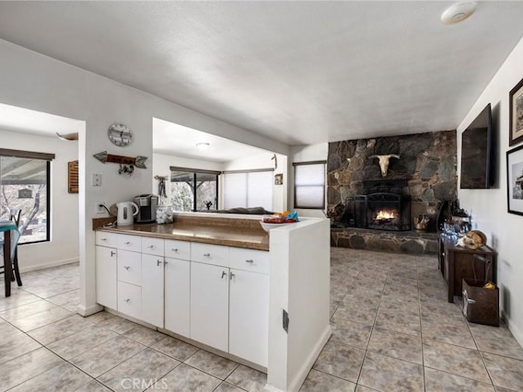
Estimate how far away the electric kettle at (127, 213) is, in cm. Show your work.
Edge pixels: (127, 201), (127, 225)
Real size ≈ 25.4 cm
Size in the image = 225 − 201 = 24 px
Focal length ≈ 250 px
Distance from the camera = focal length × real size ÷ size in the image = 250 × 25.4 ÷ 24 = 264.6 cm
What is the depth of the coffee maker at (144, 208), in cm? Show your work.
Edge pixels: (146, 194), (146, 223)
Real size ≈ 31.6 cm
Size in the image = 223 − 194 = 29 px
Distance from the camera = focal length × real size ÷ size in the image = 250 × 31.6 ÷ 29 = 272.4 cm
